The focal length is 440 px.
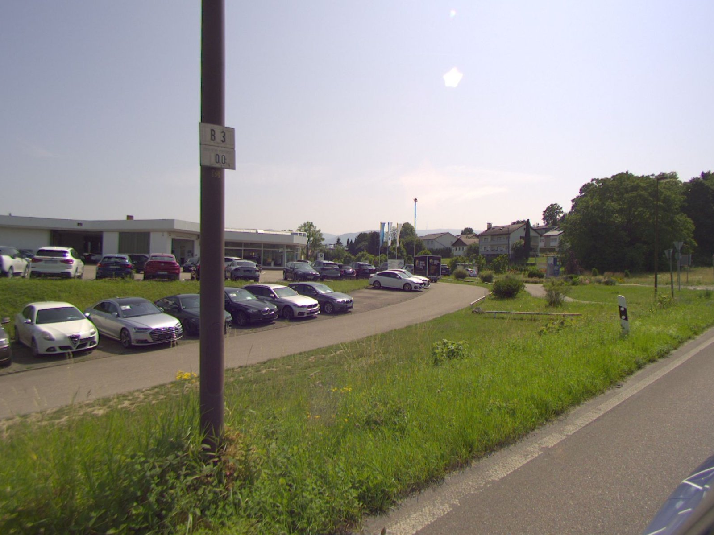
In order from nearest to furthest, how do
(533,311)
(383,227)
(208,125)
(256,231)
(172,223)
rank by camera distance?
(208,125)
(533,311)
(172,223)
(256,231)
(383,227)

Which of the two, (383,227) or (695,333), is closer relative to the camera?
(695,333)

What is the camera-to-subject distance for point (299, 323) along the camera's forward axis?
2016 cm

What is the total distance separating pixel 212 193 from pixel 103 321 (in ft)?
53.5

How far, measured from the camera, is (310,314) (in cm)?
2234

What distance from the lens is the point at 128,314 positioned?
1572 cm

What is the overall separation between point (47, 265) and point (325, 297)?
1319 centimetres

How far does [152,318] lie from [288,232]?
53.6 m

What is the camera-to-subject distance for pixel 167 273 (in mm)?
23811

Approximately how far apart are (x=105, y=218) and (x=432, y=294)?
41187 millimetres

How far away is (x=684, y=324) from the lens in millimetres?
10633

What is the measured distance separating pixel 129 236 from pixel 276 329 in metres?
40.3

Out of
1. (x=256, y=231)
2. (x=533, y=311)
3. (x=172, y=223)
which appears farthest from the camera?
(x=256, y=231)

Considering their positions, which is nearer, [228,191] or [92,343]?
[228,191]

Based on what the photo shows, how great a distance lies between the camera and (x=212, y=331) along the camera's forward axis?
706 inches

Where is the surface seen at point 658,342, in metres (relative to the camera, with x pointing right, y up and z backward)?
(5.34, -1.28, -8.08)

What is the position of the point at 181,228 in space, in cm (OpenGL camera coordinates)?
(-1994, 429, -4957)

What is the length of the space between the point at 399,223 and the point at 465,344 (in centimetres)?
5816

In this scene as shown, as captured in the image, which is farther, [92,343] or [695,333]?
[92,343]

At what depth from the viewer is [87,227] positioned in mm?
52712

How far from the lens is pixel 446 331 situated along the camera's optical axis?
17.2 meters

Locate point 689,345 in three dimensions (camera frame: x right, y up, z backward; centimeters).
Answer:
(655, -148, -899)

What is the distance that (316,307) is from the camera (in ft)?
71.2
